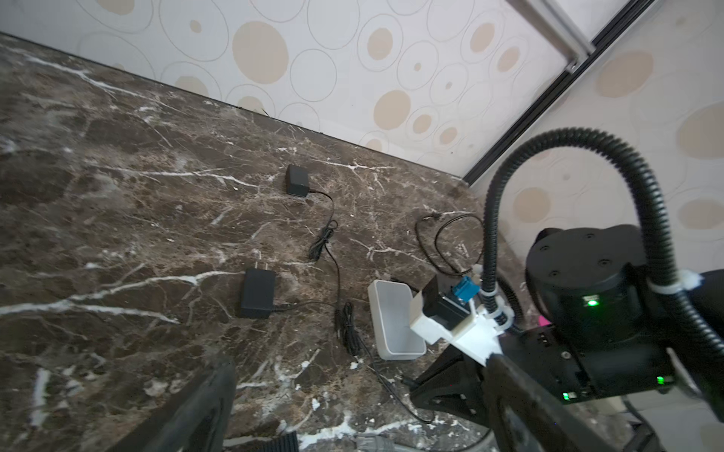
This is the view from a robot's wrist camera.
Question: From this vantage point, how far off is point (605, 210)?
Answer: 63.5 cm

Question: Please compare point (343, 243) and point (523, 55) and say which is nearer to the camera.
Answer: Point (343, 243)

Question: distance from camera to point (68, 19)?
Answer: 39.6 cm

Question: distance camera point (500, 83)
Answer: 69.5 cm

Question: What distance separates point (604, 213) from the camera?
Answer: 63.6 cm

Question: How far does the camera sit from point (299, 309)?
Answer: 33.2 cm

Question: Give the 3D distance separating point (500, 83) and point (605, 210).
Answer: 40.8 cm

